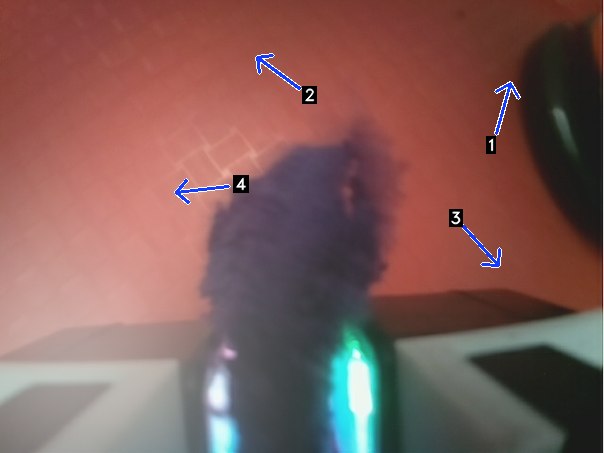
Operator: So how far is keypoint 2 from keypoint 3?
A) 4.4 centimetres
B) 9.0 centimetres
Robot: B) 9.0 centimetres
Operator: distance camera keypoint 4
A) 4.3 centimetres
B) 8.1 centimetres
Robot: B) 8.1 centimetres
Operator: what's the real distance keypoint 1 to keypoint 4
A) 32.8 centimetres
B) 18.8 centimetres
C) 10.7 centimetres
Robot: C) 10.7 centimetres
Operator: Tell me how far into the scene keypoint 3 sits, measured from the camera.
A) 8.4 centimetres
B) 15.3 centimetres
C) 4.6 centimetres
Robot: A) 8.4 centimetres
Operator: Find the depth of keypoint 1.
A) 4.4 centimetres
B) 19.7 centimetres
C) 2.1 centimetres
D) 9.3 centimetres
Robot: D) 9.3 centimetres
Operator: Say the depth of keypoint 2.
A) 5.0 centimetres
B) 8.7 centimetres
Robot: B) 8.7 centimetres
